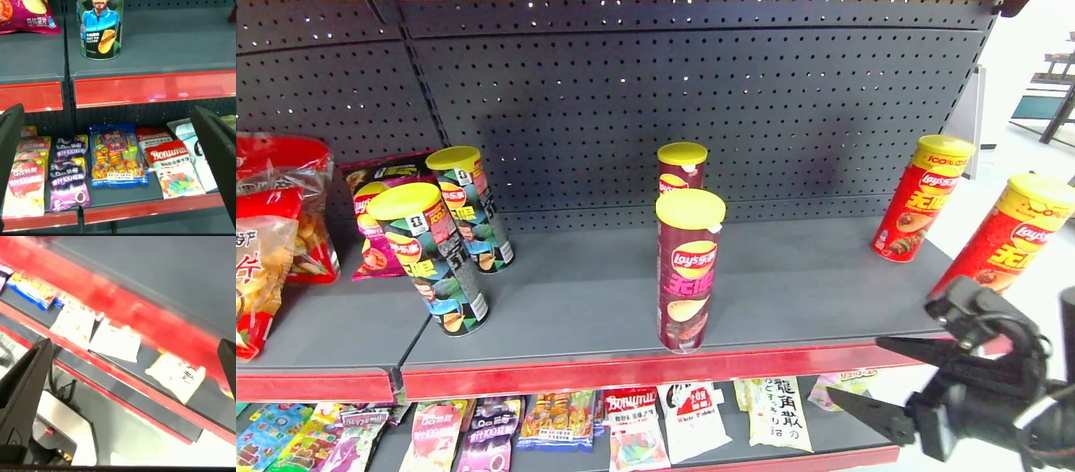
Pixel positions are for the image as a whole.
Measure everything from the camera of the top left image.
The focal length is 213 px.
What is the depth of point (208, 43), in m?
0.368
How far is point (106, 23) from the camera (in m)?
0.296
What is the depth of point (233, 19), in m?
0.455
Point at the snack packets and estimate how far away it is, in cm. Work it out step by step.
Location: (112, 158)
Edge pixels: (91, 157), (139, 154)
Size in the image = sqrt((139 - 91)^2 + (157 - 154)^2) = 48 px
Physical size: about 15.1 cm
Depth = focal length * physical size / size in the image = 213 * 15.1 / 48 = 67.0 cm
